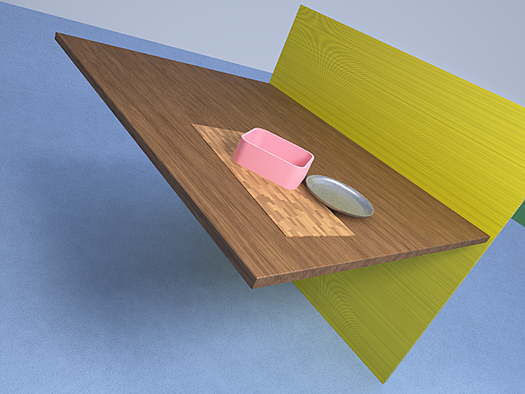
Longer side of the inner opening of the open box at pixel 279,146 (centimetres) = 17.4
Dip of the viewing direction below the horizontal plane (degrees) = 25
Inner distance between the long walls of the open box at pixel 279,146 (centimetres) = 15.3
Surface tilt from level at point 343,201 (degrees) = 0
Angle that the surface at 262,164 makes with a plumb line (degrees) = 0
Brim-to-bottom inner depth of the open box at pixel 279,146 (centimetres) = 5.8
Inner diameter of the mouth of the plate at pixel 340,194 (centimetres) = 19.3
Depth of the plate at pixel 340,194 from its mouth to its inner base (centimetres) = 1.5
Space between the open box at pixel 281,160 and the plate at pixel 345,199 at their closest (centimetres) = 0.8
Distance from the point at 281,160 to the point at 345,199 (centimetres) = 23.2
